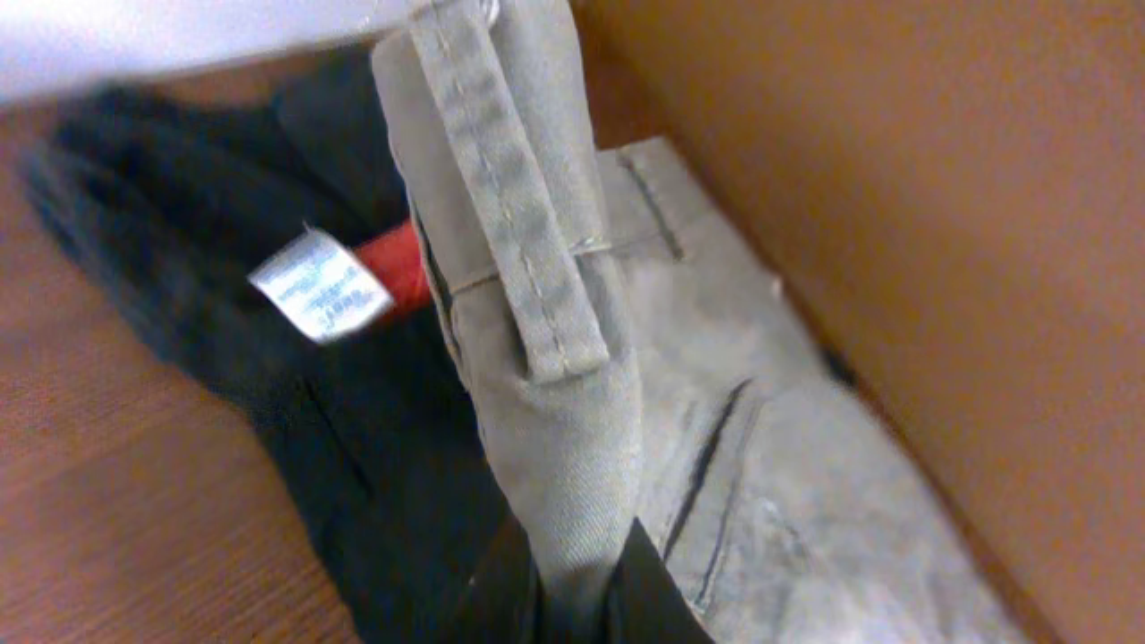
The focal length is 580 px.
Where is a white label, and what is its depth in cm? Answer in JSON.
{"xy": [315, 279], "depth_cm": 21.4}
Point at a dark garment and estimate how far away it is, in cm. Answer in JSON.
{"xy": [176, 188], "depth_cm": 22.4}
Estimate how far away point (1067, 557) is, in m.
0.315
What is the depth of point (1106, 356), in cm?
26.5
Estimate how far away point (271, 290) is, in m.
0.213
